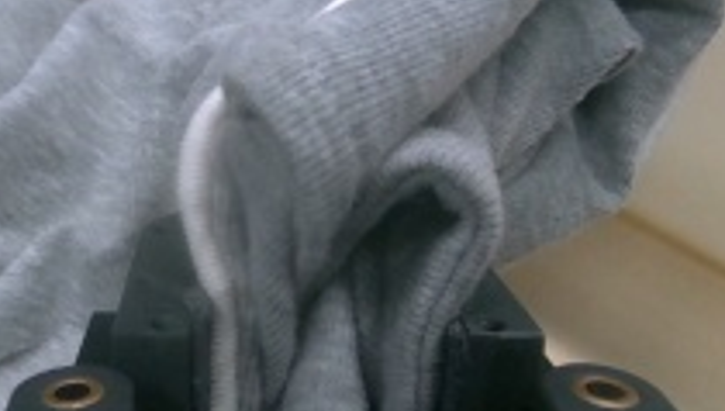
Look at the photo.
Prompt: Locate the garment with one point.
Response: (391, 77)

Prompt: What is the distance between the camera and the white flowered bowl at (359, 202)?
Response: This photo doesn't show any white flowered bowl.

